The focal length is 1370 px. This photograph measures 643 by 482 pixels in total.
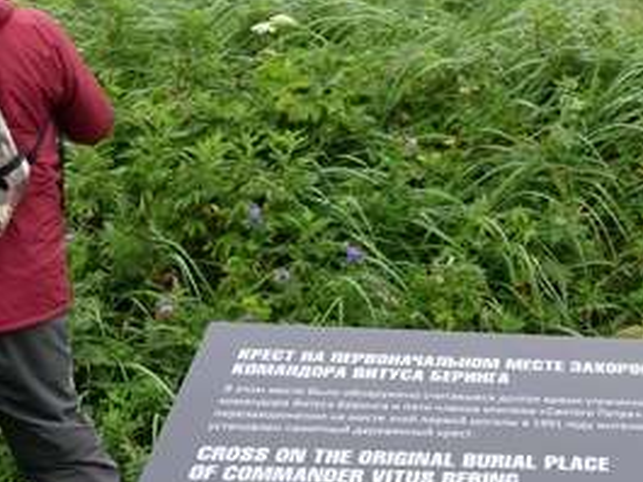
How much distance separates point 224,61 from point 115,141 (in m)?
0.72

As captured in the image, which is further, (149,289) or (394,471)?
(149,289)

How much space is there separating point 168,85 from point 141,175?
2.71ft

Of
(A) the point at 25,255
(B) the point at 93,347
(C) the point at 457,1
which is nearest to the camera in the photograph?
(A) the point at 25,255

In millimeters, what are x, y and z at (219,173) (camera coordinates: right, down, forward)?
(-384, -262, 5336)

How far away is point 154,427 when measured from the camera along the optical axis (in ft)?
15.0

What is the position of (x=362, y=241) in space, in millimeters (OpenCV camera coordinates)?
(157, 0, 5203)

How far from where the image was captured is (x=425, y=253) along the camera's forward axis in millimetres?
5313

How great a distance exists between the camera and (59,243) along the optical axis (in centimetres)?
365

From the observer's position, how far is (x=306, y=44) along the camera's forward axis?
693 centimetres

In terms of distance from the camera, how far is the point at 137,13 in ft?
23.5

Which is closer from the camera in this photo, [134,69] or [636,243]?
[636,243]

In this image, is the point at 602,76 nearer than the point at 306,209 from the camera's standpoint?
No

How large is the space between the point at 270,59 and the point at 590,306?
2116mm

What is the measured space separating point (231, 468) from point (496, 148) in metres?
3.60

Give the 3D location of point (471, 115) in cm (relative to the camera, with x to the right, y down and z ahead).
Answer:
(65, -55, 590)

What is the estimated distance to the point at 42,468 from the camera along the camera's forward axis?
12.2 ft

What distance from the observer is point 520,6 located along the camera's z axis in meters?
7.03

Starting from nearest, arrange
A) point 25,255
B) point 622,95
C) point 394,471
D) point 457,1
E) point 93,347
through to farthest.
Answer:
1. point 394,471
2. point 25,255
3. point 93,347
4. point 622,95
5. point 457,1

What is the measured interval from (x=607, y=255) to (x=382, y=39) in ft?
6.70

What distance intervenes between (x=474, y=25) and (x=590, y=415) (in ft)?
15.3

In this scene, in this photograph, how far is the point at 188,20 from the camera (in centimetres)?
638

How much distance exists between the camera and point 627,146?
18.4ft
